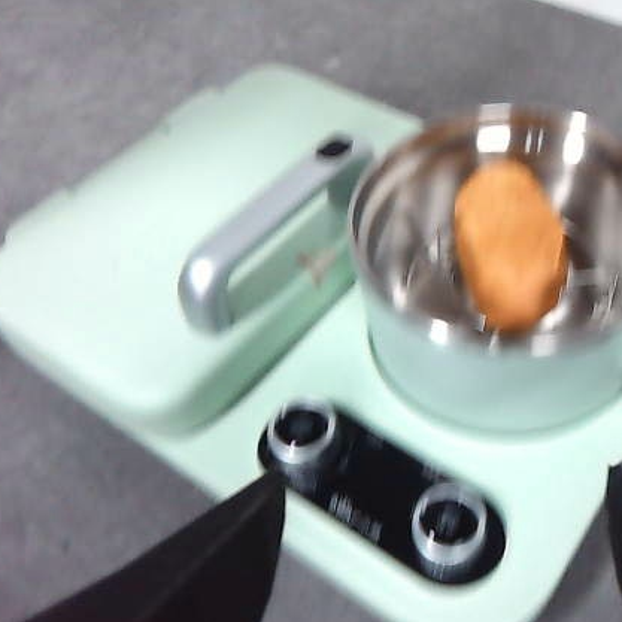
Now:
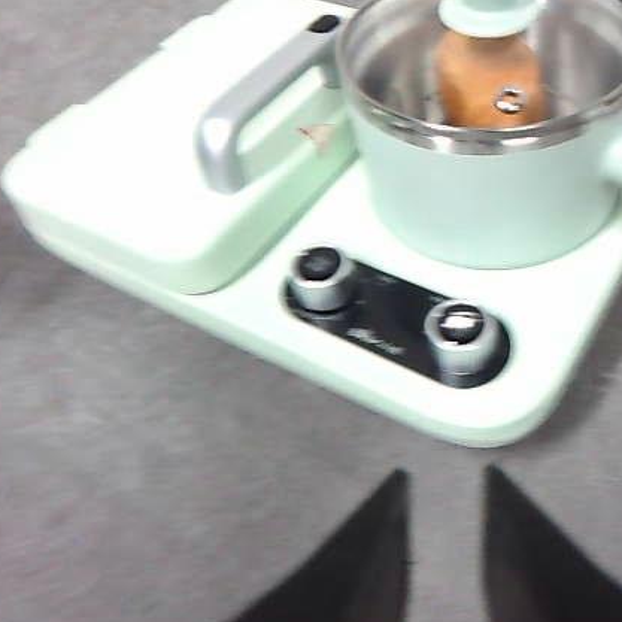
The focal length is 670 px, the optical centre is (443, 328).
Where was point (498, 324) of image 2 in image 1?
[493, 518]
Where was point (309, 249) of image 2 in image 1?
[292, 409]
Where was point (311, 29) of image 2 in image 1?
[320, 151]
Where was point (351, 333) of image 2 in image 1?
[328, 503]
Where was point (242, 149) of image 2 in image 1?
[230, 284]
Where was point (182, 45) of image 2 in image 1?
[182, 127]
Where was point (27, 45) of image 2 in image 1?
[27, 77]
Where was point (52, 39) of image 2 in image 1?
[54, 72]
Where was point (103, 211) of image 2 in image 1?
[73, 338]
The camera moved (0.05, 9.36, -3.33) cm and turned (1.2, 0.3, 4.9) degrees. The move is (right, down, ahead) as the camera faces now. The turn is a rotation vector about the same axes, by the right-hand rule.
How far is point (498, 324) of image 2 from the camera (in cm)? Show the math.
In image 1: (493, 518)
Lens distortion: small
With the camera's turn undone = (493, 518) rotated by (-1.2, -0.3, -4.9) degrees = (507, 528)
Parallax in y = 528 − 324 = 204 px
Pixels from centre = 528 − 328 = 200 px
Depth = (focal length × move down − pixels from centre × move ahead) ÷ parallax = (670 × 9.36 − 200 × (-3.33)) ÷ 204 = (6271.2 − (-666)) ÷ 204 = 6937.2 ÷ 204 = 34.0 cm
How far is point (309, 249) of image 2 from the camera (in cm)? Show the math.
In image 1: (292, 409)
Lens distortion: small
With the camera's turn undone = (292, 409) rotated by (-1.2, -0.3, -4.9) degrees = (296, 436)
Parallax in y = 436 − 249 = 187 px
Pixels from centre = 436 − 328 = 108 px
Depth = (focal length × move down − pixels from centre × move ahead) ÷ parallax = (670 × 9.36 − 108 × (-3.33)) ÷ 187 = (6271.2 − (-359.64)) ÷ 187 = 6630.84 ÷ 187 = 35.5 cm
